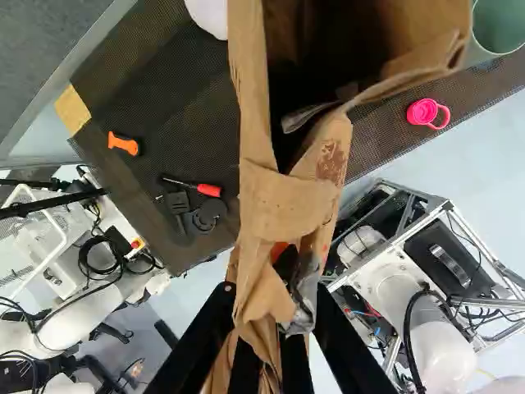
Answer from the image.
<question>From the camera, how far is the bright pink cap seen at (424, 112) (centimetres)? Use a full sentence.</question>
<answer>The camera is separated from the bright pink cap seen at (424, 112) by 39.9cm.</answer>
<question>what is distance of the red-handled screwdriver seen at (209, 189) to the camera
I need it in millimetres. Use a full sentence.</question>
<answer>The camera is separated from the red-handled screwdriver seen at (209, 189) by 505mm.</answer>
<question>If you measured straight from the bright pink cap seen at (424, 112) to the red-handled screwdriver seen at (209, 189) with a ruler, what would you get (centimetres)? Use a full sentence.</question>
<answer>The segment joining the bright pink cap seen at (424, 112) and the red-handled screwdriver seen at (209, 189) has a length of 51.1cm.</answer>
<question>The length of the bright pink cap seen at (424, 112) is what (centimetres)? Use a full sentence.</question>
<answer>The estimated length of the bright pink cap seen at (424, 112) is 9.1cm.</answer>
